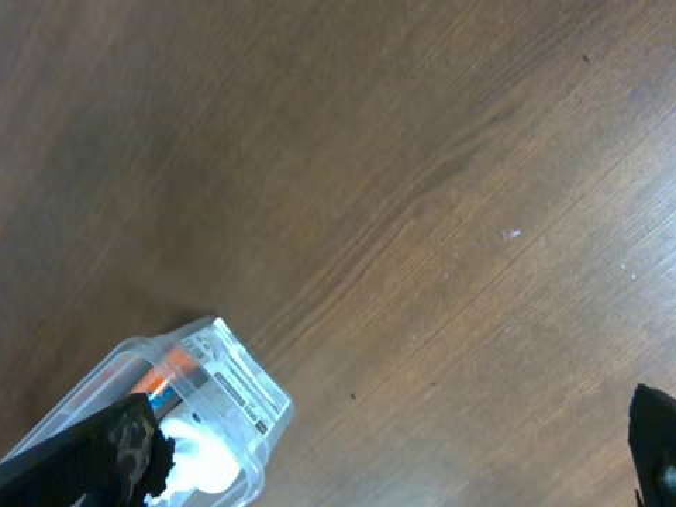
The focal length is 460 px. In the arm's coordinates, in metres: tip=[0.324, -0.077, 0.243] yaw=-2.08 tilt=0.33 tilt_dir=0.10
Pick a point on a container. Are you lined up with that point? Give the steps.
Container: pixel (224, 407)
Spot straight below the gripper: (441, 245)
Gap right in the picture ≈ -0.144 m
Gap up in the picture ≈ -0.110 m
Picture right, in the arm's axes = (cos(yaw), sin(yaw)) = (cos(-2.08), sin(-2.08)) = (-0.487, -0.873)
Picture up, in the arm's axes = (-sin(yaw), cos(yaw)) = (0.873, -0.487)
Move = gap right × picture right + gap up × picture up = -0.144 × (-0.487, -0.873) + (-0.110) × (0.873, -0.487) = (-0.026, 0.179) m
Target = tip + move = (0.324, -0.077) + (-0.026, 0.179) = (0.298, 0.102) m
Length of the move = √((-0.026)² + 0.179²) = 0.181 m
Lined up (within 0.02 m)? 0.181 ≥ 0.02, so no
